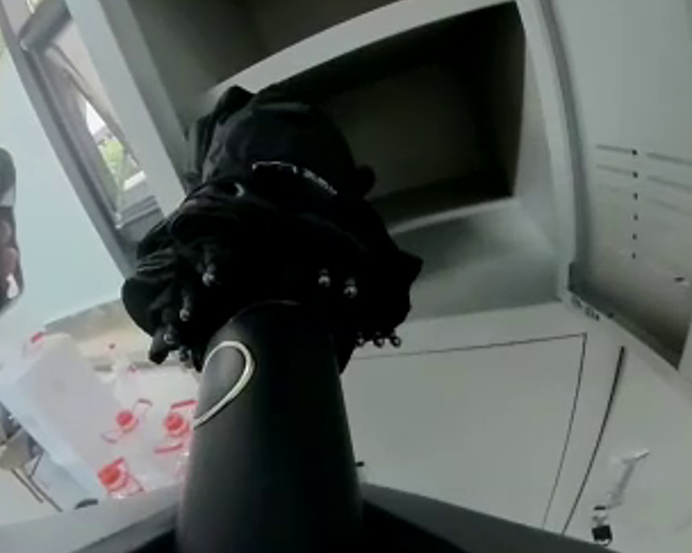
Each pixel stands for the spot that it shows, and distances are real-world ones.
**How long would a straight line from the spot at pixel (87, 406) to the spot at pixel (467, 456) be?**
About 128.1 centimeters

**The spot at pixel (467, 456) further away than the spot at pixel (146, 381)? Return a boolean.**
False

**camera to the spot at pixel (513, 331) distance pls**
About 25.3 centimeters

**Which one is less deep in the scene, the spot at pixel (87, 406) or the spot at pixel (187, 55)?**
The spot at pixel (187, 55)

